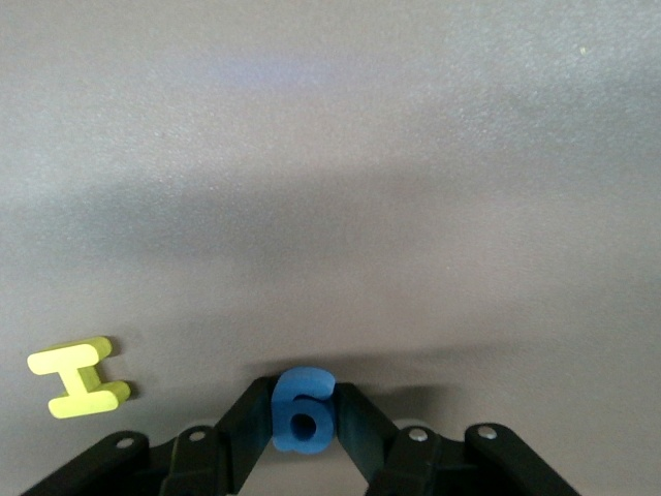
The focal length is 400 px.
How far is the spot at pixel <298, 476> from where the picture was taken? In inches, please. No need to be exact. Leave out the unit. 6
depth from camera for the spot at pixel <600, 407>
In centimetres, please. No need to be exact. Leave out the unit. 14
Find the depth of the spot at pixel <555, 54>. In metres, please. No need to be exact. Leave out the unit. 0.11
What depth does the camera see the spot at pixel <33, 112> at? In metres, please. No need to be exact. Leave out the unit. 0.14
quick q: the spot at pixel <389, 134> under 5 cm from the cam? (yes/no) No
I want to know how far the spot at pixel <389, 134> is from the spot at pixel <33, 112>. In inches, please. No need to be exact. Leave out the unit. 5
